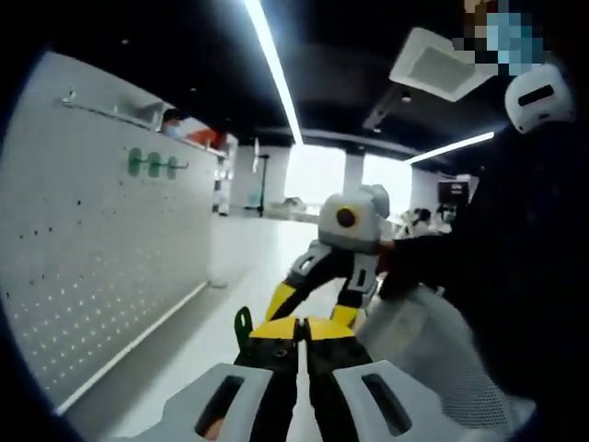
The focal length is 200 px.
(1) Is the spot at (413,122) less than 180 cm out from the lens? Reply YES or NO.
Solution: NO
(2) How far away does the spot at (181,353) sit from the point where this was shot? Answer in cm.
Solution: 24.4
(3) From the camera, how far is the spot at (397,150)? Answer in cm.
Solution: 467.0
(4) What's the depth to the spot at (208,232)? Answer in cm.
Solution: 51.5
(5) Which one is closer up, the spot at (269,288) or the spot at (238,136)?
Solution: spot at (269,288)
